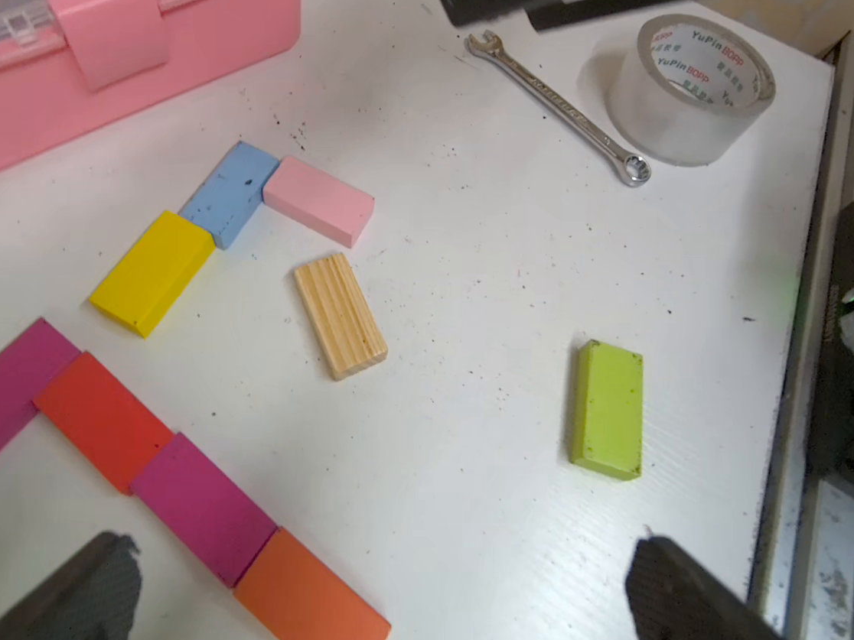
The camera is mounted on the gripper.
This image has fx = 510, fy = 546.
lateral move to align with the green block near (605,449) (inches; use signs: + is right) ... +4.2
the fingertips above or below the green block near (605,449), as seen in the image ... below
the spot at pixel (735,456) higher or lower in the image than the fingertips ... higher
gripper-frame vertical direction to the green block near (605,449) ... down
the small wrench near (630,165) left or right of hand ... right
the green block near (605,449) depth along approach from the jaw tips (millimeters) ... 121
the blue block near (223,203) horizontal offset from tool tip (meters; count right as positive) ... -0.090
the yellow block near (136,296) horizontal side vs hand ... left
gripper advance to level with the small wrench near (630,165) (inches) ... 10.9
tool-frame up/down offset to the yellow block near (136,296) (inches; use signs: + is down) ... +1.5
